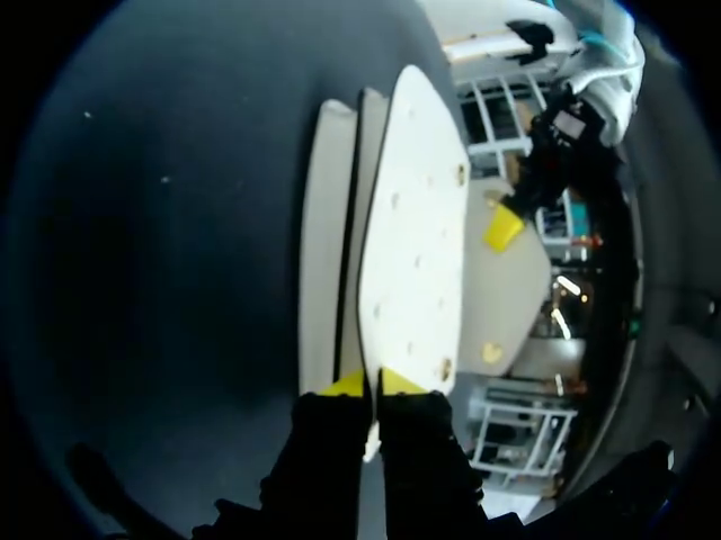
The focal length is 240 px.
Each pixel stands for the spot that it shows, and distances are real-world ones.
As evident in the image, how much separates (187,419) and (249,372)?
3.8 cm

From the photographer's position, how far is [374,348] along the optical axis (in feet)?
0.33

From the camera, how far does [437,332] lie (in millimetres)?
152

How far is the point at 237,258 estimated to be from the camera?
88mm

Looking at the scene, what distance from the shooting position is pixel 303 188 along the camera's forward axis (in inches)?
4.56

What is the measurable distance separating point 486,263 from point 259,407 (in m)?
0.20

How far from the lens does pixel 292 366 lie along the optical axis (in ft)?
0.36

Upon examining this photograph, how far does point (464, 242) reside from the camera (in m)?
0.21

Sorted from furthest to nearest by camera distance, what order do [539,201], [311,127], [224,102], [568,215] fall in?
[568,215]
[539,201]
[311,127]
[224,102]

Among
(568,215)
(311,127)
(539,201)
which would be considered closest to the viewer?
(311,127)

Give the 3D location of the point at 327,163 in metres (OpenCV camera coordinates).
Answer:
(-0.025, -0.066, 0.123)

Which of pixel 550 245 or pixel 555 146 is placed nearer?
pixel 555 146

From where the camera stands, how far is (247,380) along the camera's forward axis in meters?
0.09

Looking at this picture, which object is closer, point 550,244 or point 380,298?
point 380,298

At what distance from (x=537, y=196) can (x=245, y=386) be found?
0.24 meters

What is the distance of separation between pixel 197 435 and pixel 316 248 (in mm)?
110

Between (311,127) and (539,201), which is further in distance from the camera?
(539,201)

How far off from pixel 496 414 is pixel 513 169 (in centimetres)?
320.7

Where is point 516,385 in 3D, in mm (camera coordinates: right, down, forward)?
(1921, 1404, 2528)

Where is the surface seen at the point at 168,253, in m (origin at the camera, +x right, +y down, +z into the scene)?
(-0.074, -0.009, 0.064)

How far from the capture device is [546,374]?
340.8 cm

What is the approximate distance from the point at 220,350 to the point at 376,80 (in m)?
0.24

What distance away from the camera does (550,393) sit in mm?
2181
